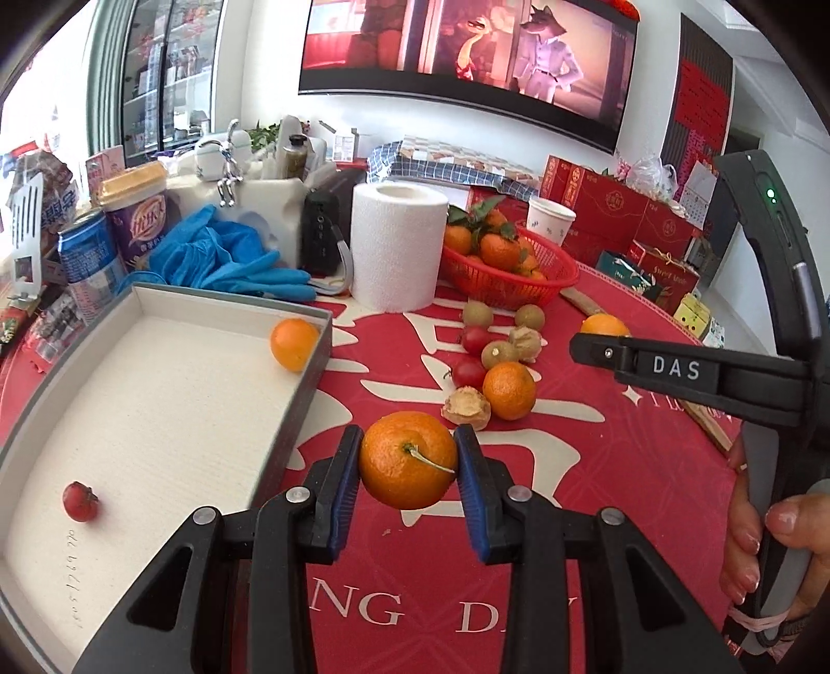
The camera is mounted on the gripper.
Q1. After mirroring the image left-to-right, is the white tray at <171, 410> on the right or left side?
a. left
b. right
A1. b

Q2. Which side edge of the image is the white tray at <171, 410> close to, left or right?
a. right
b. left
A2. b

